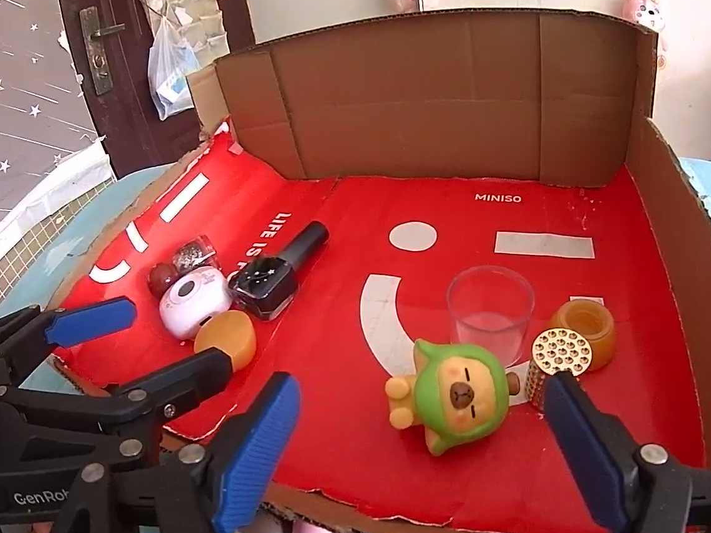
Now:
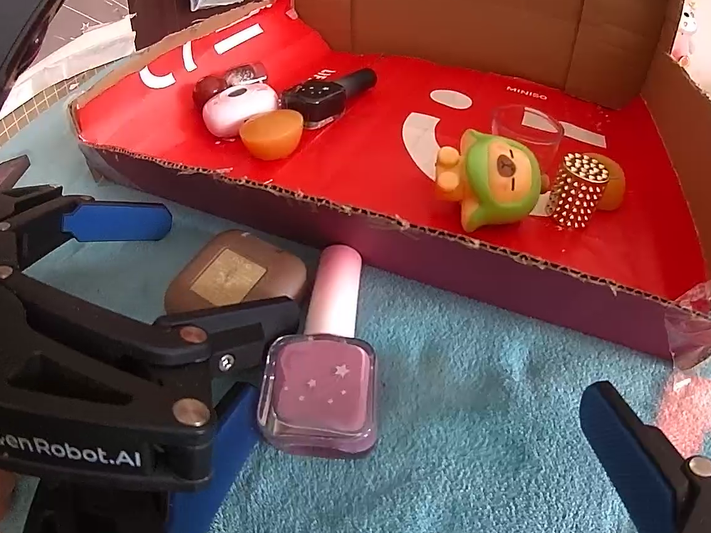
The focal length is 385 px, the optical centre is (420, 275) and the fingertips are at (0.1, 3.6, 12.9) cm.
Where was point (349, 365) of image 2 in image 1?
out of view
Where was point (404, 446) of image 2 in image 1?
out of view
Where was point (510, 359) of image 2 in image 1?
out of view
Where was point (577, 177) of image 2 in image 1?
[549, 374]
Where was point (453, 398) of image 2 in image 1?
out of view
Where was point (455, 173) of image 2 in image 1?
[407, 408]
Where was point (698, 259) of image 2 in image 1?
[697, 438]
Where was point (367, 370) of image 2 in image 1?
out of view
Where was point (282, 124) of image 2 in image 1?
[232, 336]
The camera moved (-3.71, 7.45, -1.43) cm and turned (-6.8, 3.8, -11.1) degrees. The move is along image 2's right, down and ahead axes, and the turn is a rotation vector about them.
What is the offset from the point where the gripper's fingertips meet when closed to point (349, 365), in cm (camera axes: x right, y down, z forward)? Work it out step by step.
In image 1: out of view, so can't triangulate
Depth: about 11.1 cm
Right of the camera = (x - centre x) * depth / focal length = (349 - 420) * 11.1 / 385 = -2.0 cm
Down from the camera = (y - centre y) * depth / focal length = (365 - 275) * 11.1 / 385 = 2.6 cm
Offset = (right, down, depth) - fingertips = (-2.0, 2.6, 11.1) - (0.1, 3.6, 12.9) = (-2.1, -1.0, -1.8) cm
Would closing now pinch that exact spot? maybe
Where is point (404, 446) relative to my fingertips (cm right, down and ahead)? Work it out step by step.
In image 1: out of view, so can't triangulate
Depth: about 11.3 cm
Right of the camera: about -0.5 cm
Down from the camera: about 5.4 cm
Offset = (right, down, depth) - fingertips = (-0.5, 5.4, 11.3) - (0.1, 3.6, 12.9) = (-0.6, 1.8, -1.6) cm
Would closing now pinch that exact spot? maybe
